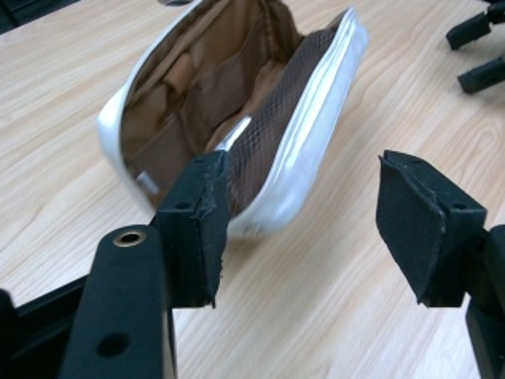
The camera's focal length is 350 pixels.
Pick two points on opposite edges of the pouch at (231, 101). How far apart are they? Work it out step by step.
Real span ≈ 11.6 cm
Endpoints: (137, 65), (329, 139)
Span in pixels = √((329 − 137)² + (139 − 65)²) = 206 px
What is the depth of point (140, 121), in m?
0.203
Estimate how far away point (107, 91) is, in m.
0.335
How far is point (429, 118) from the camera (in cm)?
32.3
